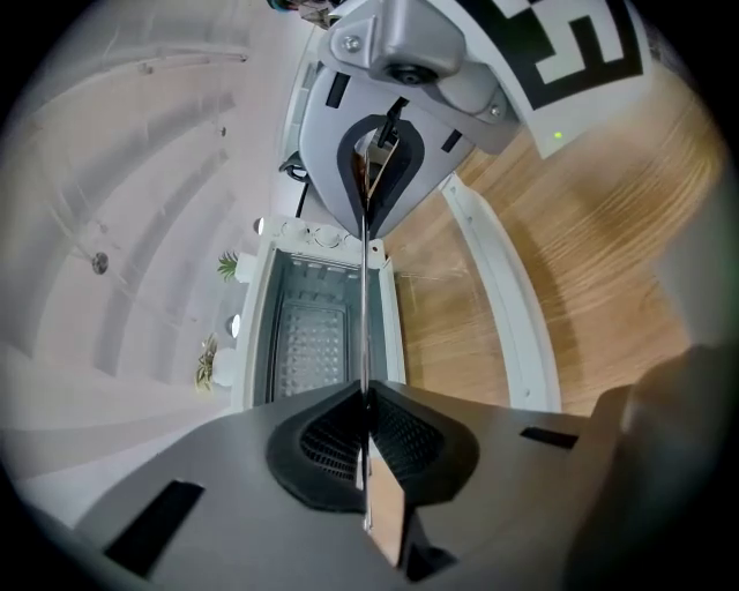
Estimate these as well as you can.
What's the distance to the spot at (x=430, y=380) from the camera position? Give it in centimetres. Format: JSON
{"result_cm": 21.7}

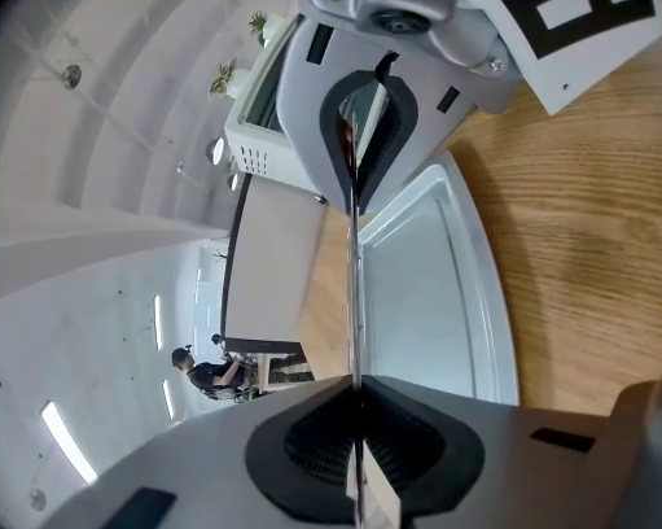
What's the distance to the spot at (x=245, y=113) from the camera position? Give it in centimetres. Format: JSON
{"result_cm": 27.5}

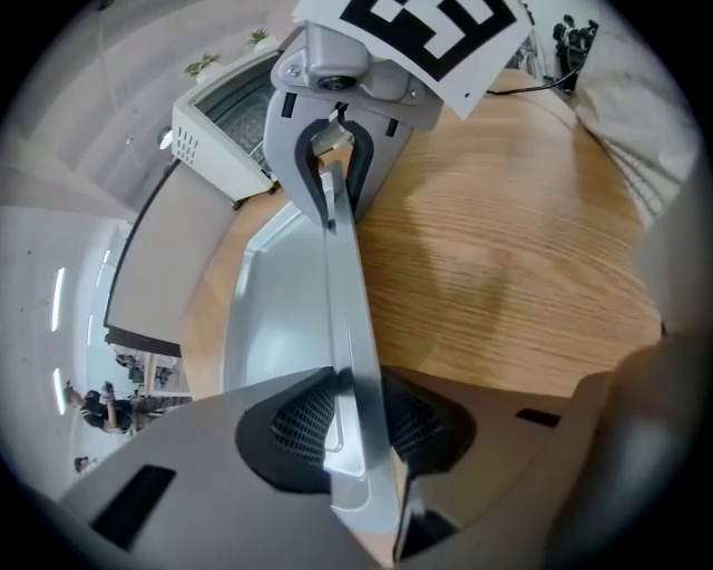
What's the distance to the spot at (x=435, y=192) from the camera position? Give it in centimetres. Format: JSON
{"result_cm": 13.4}

